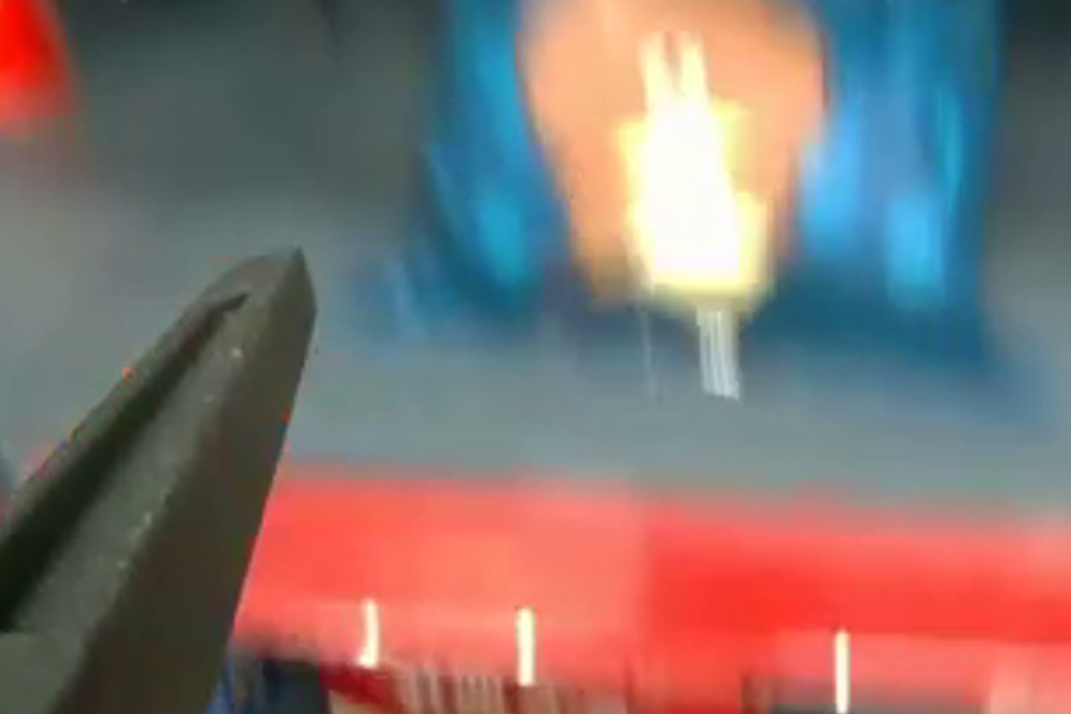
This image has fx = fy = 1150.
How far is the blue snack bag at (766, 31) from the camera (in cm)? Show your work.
True span ≈ 15.4 cm
Endpoints: (448, 1), (995, 54)
Apparent span = √((995 − 448)² + (54 − 1)²) = 550 px
Depth = focal length × true span ÷ apparent span = 1150 × 15.4 ÷ 550 = 32.2 cm
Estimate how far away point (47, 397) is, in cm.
32.0
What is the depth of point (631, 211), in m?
0.307
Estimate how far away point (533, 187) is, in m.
0.309
